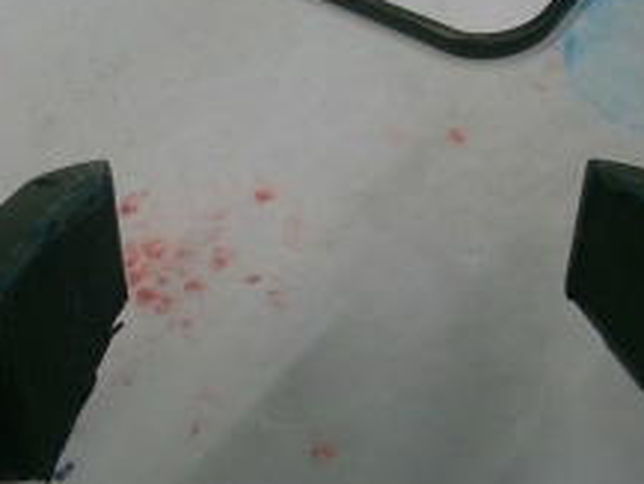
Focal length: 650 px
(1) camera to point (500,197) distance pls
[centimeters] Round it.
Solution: 14 centimeters
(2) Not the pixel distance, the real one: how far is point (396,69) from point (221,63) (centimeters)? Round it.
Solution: 5 centimeters
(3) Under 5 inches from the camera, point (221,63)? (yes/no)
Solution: No
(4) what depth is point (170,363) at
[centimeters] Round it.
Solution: 13 centimeters
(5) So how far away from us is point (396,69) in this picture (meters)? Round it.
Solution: 0.16 meters
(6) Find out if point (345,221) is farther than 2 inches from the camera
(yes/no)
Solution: Yes
